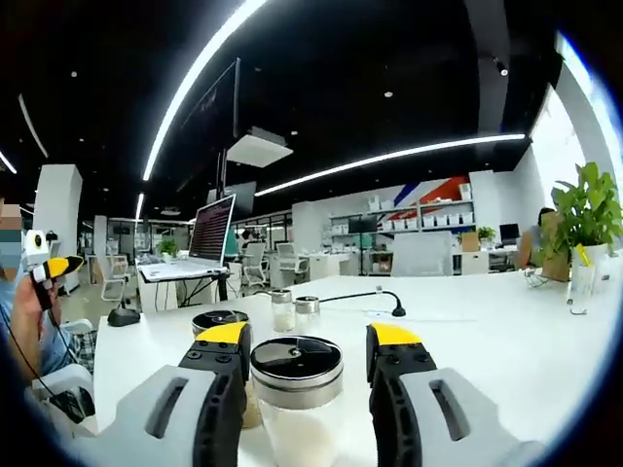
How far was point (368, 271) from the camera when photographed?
5012 millimetres

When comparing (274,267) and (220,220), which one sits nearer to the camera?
(220,220)

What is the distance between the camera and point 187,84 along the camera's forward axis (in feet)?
4.554

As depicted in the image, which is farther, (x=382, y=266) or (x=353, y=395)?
(x=382, y=266)

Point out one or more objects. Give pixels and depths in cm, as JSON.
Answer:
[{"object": "seasoning bottle", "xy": [296, 394], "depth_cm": 7.6}]

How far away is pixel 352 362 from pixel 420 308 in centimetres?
30.3

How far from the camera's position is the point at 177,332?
34.8 centimetres

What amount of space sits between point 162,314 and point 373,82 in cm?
298.9

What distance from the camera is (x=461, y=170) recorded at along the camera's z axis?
4044 mm

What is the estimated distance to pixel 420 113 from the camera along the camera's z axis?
98.31 inches

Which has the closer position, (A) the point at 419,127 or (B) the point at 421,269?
(B) the point at 421,269

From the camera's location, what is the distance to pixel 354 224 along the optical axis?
407.7 centimetres

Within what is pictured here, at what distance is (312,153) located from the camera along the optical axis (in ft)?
13.129

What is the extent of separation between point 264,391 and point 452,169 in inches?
226.54

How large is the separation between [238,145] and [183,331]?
3.160 metres

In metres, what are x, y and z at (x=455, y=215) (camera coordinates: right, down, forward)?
(3.395, -0.407, 3.901)

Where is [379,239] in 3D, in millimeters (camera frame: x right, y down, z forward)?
(1877, 185, 5307)

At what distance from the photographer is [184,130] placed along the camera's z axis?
792mm
